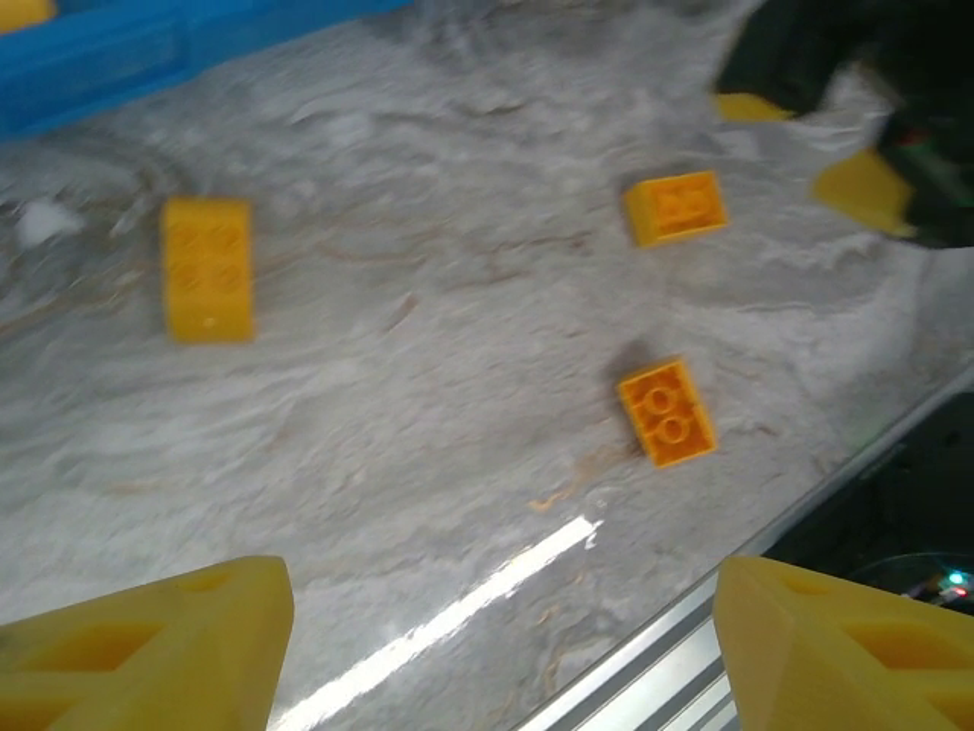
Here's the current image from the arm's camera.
### For this image, determine the depth of the small glossy orange plastic brick seen at (674,430). Measure in cm.
30

### sideways and vertical correction to aim the gripper at the blue bin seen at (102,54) in cm? Use signs: + is left and down.
[+14, -8]

### Check whether the small glossy orange plastic brick seen at (674,430) lies right of the TCP. True or false?
True.

### Along the direction of approach, how far does the blue bin lie ahead of the tips in cm?
16

